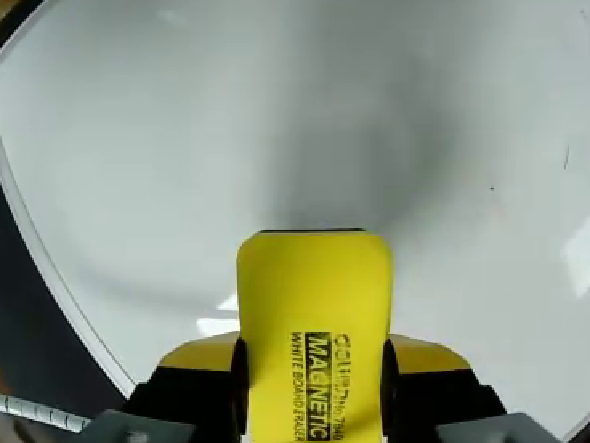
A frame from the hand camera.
the spot at (x=217, y=313) range from camera (mm) = 189
the spot at (x=452, y=170) range from camera (mm) = 175
the spot at (x=534, y=235) range from camera (mm) = 178
the spot at (x=555, y=45) range from camera (mm) = 161
the spot at (x=380, y=50) range from camera (mm) = 168
the spot at (x=372, y=286) range from camera (mm) = 100
distance between the spot at (x=372, y=71) and the spot at (x=452, y=170) (mm) = 72
